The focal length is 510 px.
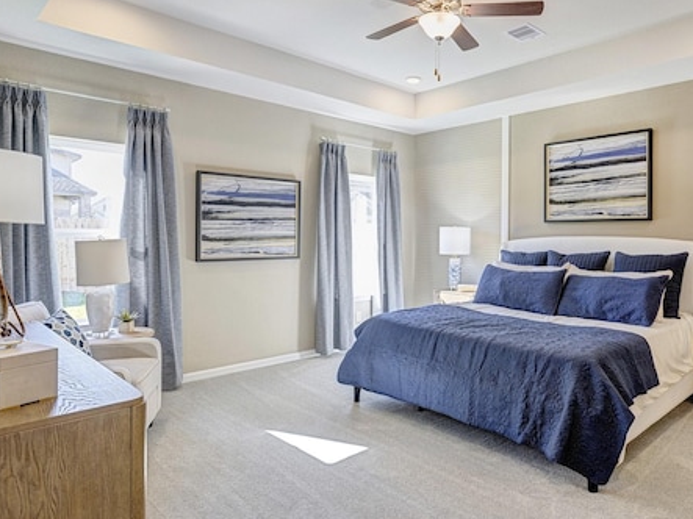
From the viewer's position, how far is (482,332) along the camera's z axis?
3217 millimetres

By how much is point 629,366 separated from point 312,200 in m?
3.44

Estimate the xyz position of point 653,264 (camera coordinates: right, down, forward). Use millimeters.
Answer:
(2401, 44, 3742)

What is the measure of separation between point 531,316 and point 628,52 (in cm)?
217

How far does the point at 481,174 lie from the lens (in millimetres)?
5473

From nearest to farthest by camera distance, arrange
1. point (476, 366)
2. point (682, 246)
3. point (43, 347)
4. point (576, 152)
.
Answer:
point (43, 347), point (476, 366), point (682, 246), point (576, 152)

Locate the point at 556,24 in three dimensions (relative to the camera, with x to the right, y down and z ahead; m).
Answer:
(1.53, -1.72, 3.54)

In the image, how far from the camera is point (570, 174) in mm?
4598

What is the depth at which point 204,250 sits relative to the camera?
15.2 feet

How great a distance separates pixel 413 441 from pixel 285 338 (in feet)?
7.52

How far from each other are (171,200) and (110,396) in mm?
3230

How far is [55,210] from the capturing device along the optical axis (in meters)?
4.06

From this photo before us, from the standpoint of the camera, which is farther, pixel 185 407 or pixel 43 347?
pixel 185 407

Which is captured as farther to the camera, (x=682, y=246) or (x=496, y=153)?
(x=496, y=153)

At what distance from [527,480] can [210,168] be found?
354 cm

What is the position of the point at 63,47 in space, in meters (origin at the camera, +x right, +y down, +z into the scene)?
(-1.95, -1.48, 3.80)

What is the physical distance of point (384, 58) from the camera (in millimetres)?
4391

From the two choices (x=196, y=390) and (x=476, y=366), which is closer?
(x=476, y=366)

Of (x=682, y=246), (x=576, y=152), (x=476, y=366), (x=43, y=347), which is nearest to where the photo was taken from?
(x=43, y=347)

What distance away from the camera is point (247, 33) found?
405cm

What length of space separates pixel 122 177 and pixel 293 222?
5.00 feet

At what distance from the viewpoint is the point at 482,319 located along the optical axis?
361cm

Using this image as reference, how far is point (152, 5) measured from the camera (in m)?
3.64
